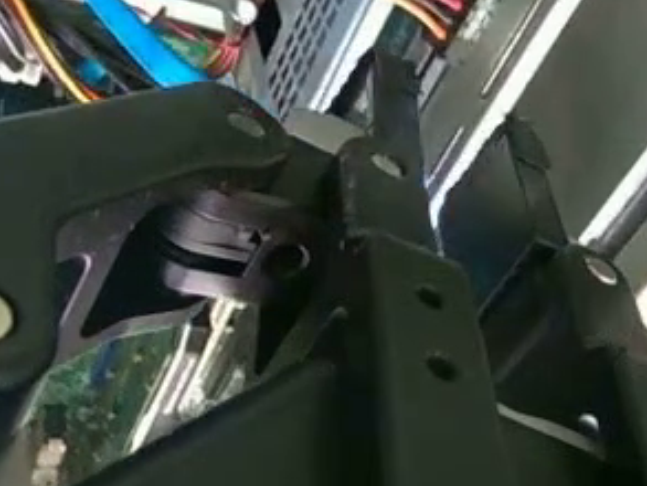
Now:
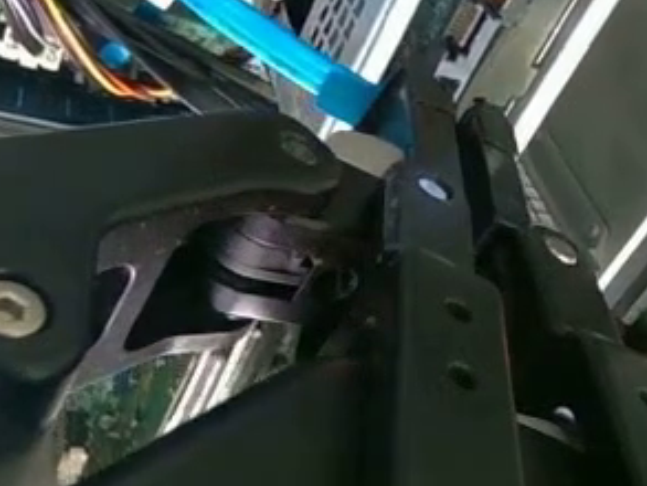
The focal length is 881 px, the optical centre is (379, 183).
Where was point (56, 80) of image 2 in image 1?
[35, 94]
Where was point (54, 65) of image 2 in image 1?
[34, 80]
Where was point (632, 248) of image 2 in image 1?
hidden
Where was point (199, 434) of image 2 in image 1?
on the gripper
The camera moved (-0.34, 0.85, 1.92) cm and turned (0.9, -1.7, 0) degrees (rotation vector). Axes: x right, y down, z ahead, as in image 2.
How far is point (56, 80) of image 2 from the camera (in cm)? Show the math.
Same point in image 1: (35, 94)
Lens distortion: small
Without the rotation = (35, 94) rotated by (-0.9, 1.7, 0) degrees = (65, 109)
Parallax in y = 109 − 80 = 29 px
Pixels from centre = 109 − 183 = -74 px
Depth = (focal length × move down − pixels from centre × move ahead) / parallax = (881 × 0.85 − (-74) × 1.92) / 29 = (748.85 − (-142.08)) / 29 = 890.93 / 29 = 30.7 cm
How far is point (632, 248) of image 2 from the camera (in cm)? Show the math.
Same point in image 1: hidden, so can't triangulate
Estimated depth ≈ 22.1 cm
